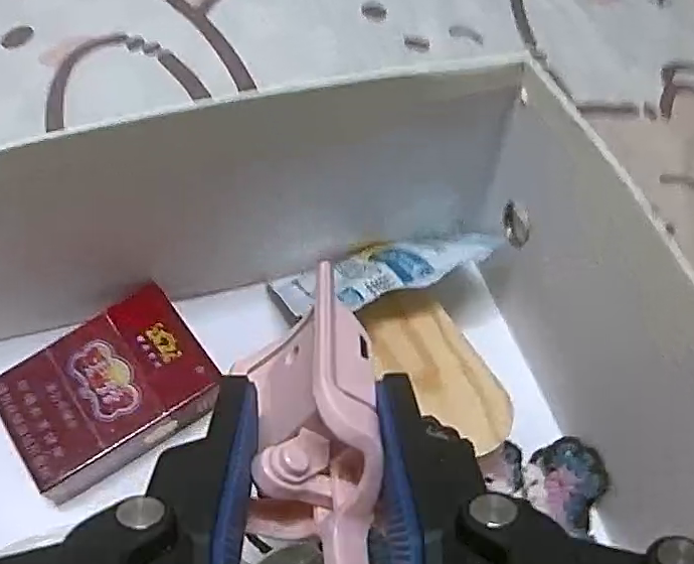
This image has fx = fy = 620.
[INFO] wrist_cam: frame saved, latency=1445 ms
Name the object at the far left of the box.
a dark red cigarette pack

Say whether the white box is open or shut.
open

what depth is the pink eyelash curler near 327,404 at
10.7 cm

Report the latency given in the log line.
1445 ms

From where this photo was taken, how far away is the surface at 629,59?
43.6 cm

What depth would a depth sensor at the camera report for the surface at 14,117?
32.2 cm

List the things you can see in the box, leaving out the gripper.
There is a red cigarette pack, a pink eyelash curler, a blue and white packet, a tan wooden-looking piece with a rounded end, and a dark, multicoloured fuzzy item.

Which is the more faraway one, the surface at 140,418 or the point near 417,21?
the point near 417,21

